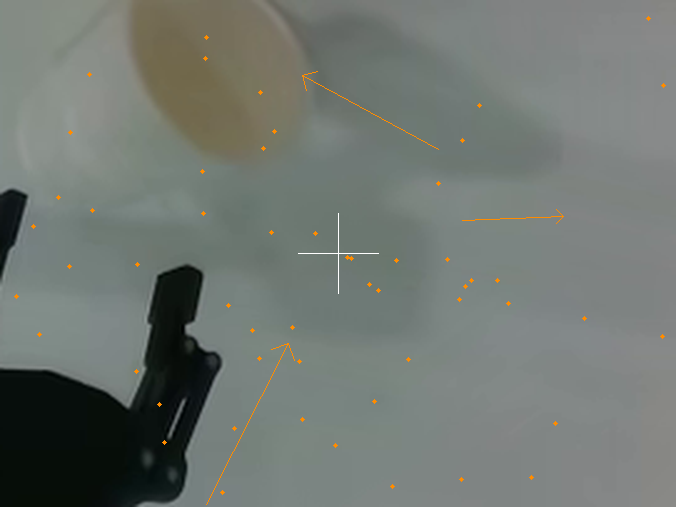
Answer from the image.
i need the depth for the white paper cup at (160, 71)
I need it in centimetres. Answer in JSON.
{"value_cm": 49.2}

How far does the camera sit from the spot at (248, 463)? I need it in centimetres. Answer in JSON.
{"value_cm": 81.1}

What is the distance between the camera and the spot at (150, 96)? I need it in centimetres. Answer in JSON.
{"value_cm": 48.1}

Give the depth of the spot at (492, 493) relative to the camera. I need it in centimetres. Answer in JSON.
{"value_cm": 81.3}

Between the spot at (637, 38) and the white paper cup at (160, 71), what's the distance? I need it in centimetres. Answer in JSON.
{"value_cm": 15.6}

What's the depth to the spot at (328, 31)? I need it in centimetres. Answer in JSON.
{"value_cm": 51.1}

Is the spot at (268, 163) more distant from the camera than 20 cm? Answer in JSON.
{"value": true}

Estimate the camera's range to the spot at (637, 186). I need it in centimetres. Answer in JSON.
{"value_cm": 57.2}

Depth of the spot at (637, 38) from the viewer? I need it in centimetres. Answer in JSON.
{"value_cm": 50.2}

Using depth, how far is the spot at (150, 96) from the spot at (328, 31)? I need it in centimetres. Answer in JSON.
{"value_cm": 6.9}

